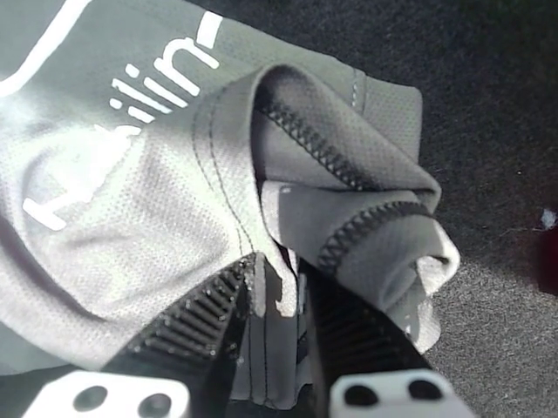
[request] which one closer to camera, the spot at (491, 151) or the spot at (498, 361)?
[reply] The spot at (491, 151)
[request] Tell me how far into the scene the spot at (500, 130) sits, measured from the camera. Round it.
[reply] 14 centimetres
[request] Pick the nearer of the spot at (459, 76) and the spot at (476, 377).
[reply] The spot at (459, 76)
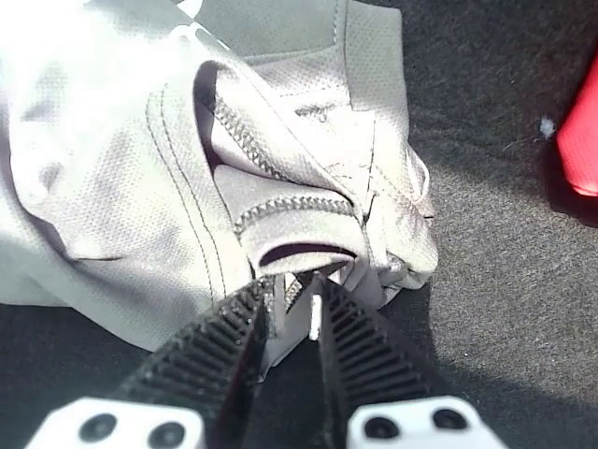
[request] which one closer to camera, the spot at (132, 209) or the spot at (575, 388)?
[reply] The spot at (132, 209)
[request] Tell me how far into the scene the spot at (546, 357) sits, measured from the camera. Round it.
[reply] 22 centimetres
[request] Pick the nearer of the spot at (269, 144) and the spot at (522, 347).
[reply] The spot at (269, 144)
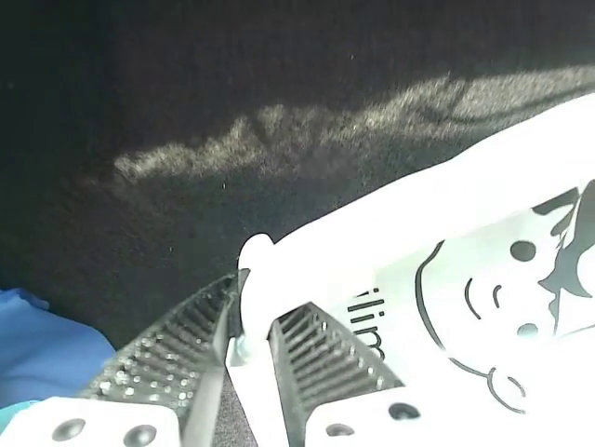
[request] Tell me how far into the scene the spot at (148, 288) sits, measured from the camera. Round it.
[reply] 21 centimetres
